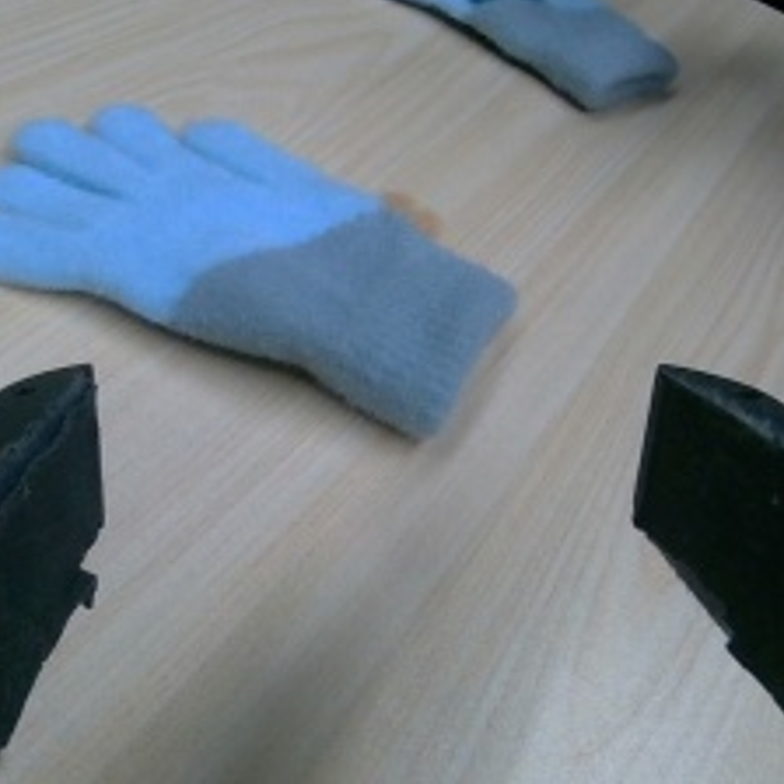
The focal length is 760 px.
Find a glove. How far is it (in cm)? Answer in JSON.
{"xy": [187, 225], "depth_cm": 18.7}
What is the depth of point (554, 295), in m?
0.211
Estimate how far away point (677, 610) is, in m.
0.155
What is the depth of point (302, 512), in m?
0.154
